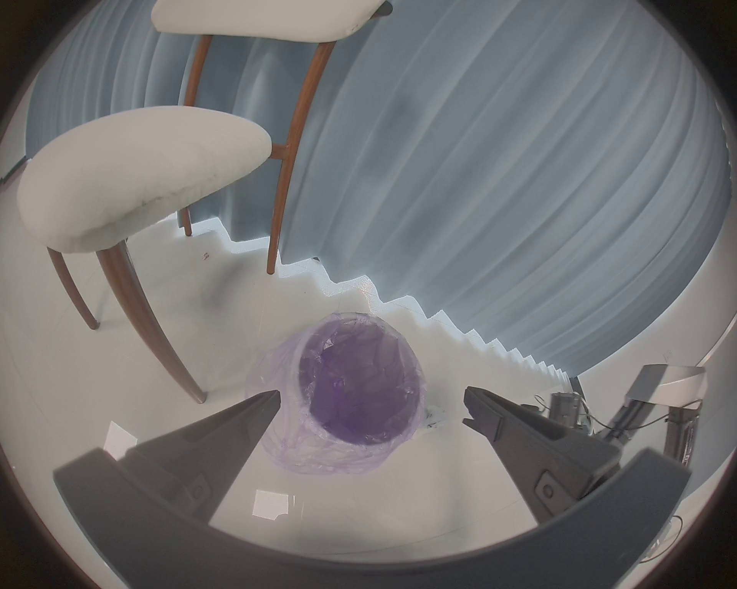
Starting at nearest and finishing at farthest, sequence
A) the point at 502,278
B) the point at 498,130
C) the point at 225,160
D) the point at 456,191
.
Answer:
the point at 225,160 → the point at 498,130 → the point at 456,191 → the point at 502,278

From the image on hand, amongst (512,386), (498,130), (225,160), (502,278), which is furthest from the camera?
(512,386)

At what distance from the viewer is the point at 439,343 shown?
80.3cm

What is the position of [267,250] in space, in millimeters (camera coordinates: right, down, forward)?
(-364, -164, 667)

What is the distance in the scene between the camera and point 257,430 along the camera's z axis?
0.234 feet

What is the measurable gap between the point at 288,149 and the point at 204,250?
1.504 feet

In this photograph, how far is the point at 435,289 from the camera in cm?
75.6

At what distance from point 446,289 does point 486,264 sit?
177mm

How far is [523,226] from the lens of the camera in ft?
1.709

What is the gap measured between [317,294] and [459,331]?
2.261ft

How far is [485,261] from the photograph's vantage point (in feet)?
2.086

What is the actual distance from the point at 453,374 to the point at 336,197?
76.2 centimetres

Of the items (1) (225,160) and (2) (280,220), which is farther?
(2) (280,220)

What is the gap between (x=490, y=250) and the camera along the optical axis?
1.992ft

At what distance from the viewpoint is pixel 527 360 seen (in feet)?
3.576

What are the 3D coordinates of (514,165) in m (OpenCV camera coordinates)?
(0.384, -0.342, 0.390)

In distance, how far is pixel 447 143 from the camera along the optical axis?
40.8 centimetres

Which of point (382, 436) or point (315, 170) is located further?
point (315, 170)

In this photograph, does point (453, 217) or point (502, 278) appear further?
point (502, 278)

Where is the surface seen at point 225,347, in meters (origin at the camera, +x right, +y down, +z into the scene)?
(-0.353, 0.130, 0.418)

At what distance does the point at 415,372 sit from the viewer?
391mm

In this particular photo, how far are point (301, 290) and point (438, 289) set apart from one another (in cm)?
50.6

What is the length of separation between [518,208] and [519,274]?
259 millimetres
